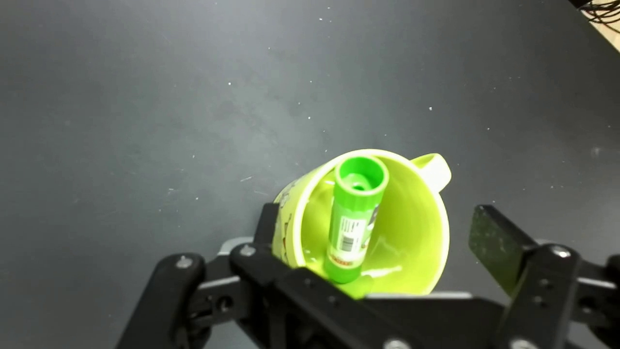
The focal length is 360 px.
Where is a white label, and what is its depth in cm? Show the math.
Pixel: (349, 228)
Opposite edges: (339, 233), (362, 236)
Apparent span = sqrt((362 - 339)^2 + (236 - 233)^2) = 23 px
Actual span: about 1.3 cm
Depth = focal length * actual span / apparent span = 360 * 1.3 / 23 = 20.3 cm
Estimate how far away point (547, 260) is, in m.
0.110
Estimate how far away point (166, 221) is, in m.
0.244
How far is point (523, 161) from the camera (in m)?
0.334
